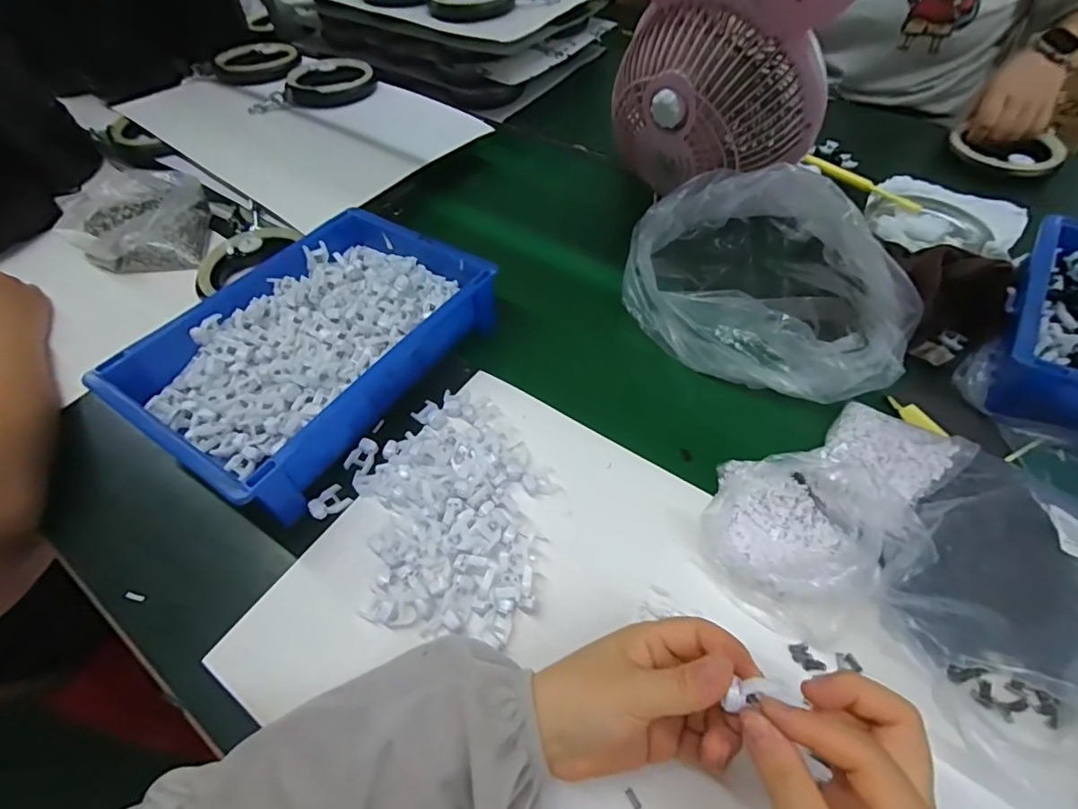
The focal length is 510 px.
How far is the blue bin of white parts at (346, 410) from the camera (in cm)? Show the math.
Edge pixels: (207, 486), (453, 245)
Physical size ≈ 31.7 cm
Size in the image = √((453 − 207)² + (486 − 245)²) = 344 px
Distance from the camera = focal length × physical size ÷ size in the image = 510 × 31.7 ÷ 344 = 47.0 cm
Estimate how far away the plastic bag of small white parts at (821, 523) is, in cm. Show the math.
Edge pixels: (872, 408), (776, 632)
Physical size ≈ 18.0 cm
Size in the image = √((872 − 776)² + (632 − 408)²) = 244 px
Distance from the camera = focal length × physical size ÷ size in the image = 510 × 18.0 ÷ 244 = 37.6 cm
